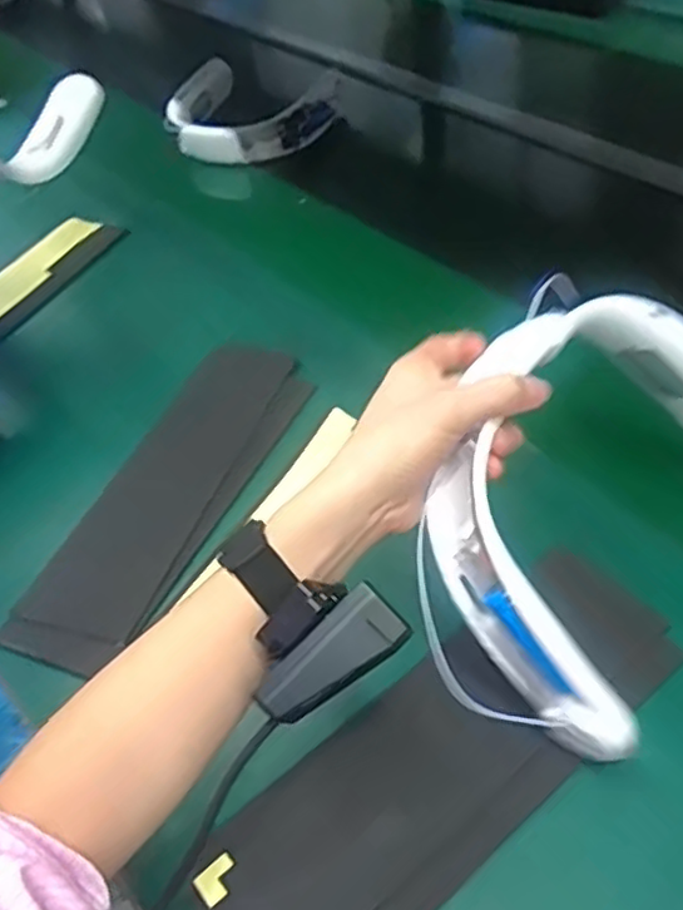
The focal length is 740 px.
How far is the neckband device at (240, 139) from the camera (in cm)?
88.5
